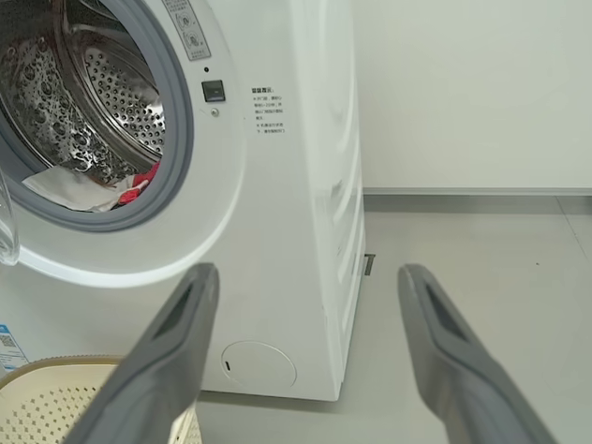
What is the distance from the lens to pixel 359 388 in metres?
0.667

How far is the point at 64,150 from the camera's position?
61.9 centimetres

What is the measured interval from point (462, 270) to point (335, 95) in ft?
1.669

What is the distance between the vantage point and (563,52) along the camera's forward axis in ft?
2.750

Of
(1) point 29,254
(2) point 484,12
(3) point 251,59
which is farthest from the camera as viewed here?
(2) point 484,12

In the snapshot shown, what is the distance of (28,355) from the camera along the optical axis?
68.9 centimetres

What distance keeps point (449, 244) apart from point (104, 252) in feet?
2.326

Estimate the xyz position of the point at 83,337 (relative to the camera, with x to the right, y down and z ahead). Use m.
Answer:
(-0.301, 0.164, 0.634)

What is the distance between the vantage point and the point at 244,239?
50.8 cm

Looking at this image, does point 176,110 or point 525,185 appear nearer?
point 176,110

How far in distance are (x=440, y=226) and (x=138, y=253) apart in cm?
74.5

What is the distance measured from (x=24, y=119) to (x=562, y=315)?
2.680 ft

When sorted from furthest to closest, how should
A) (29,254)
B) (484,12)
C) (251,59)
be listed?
1. (484,12)
2. (29,254)
3. (251,59)

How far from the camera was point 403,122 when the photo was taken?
0.957m

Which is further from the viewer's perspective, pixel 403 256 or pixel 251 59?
pixel 403 256

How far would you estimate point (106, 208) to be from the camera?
53.8 centimetres

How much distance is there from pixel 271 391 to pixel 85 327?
273 mm

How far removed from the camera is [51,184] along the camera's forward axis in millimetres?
570

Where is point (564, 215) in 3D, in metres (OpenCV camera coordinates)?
(0.574, -0.012, 0.993)

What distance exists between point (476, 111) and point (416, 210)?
313 mm

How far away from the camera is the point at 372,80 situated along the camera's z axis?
0.927m

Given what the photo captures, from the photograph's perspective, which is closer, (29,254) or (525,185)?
(29,254)

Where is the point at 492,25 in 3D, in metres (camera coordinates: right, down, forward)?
(0.340, -0.339, 0.838)
